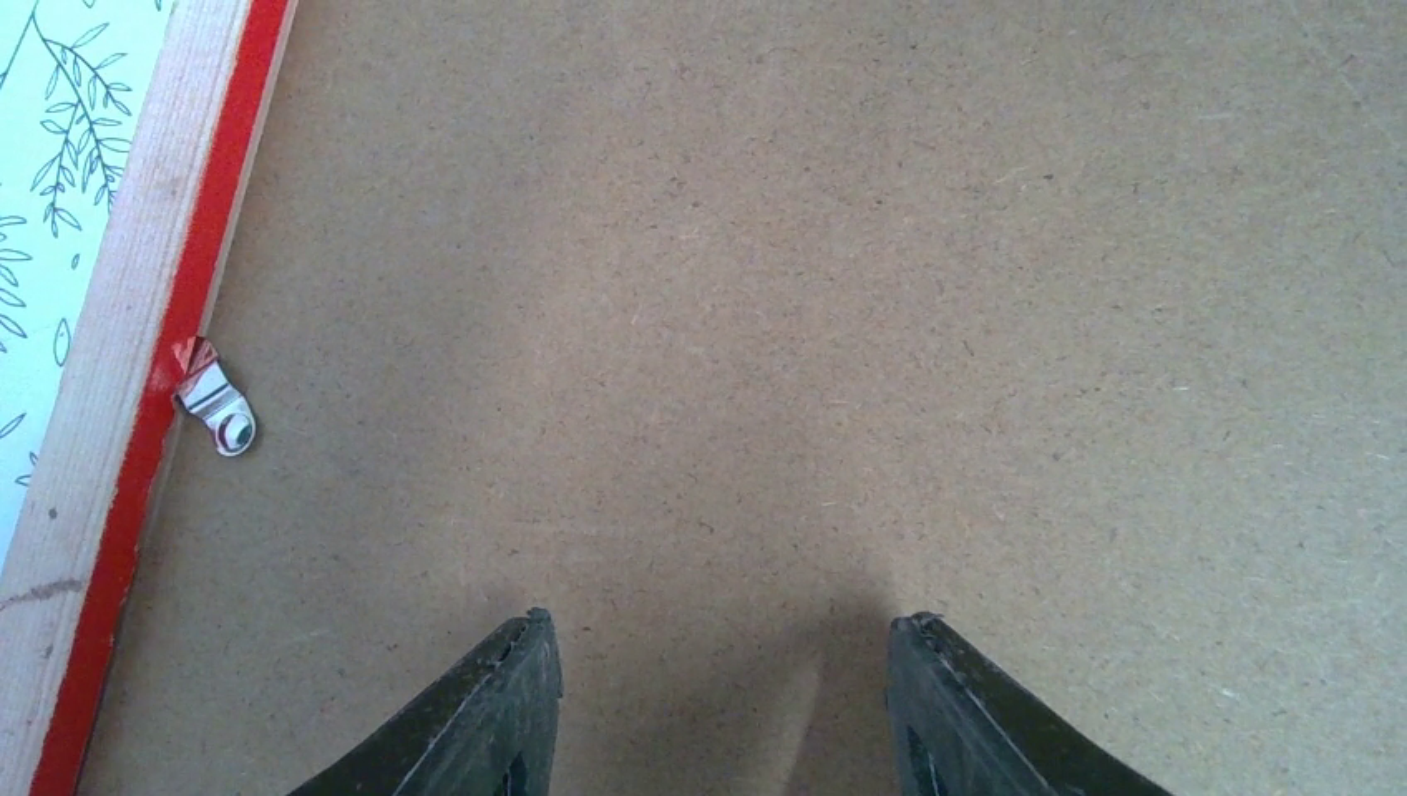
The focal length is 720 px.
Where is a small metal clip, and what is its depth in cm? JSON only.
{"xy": [208, 393], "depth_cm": 12.0}
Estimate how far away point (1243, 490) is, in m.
0.098
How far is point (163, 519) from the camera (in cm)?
12.0
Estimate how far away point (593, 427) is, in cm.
10.9
